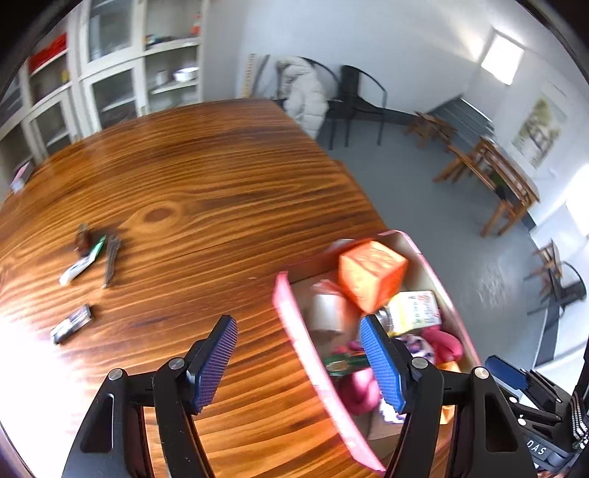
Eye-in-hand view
- The wooden table at (x=206, y=177) vs point (x=325, y=402), which is nearer the lens?
- Point (x=325, y=402)
- Please report the distance between the lens and point (x=454, y=163). In millimeters, please.
- Approximately 1753 millimetres
- Which is farther from the spot the photo was taken from, point (x=120, y=334) or point (x=297, y=237)?
- Point (x=297, y=237)
- Along the viewing direction, how far away is point (x=227, y=422) in millimeters?
- Approximately 171 millimetres
- Is point (x=449, y=195) or point (x=338, y=412) the nearer one?
- Point (x=338, y=412)
- Please determine how far apart the wooden table at (x=206, y=177) and point (x=338, y=412) are. In millimeters, please.
- Approximately 368 millimetres
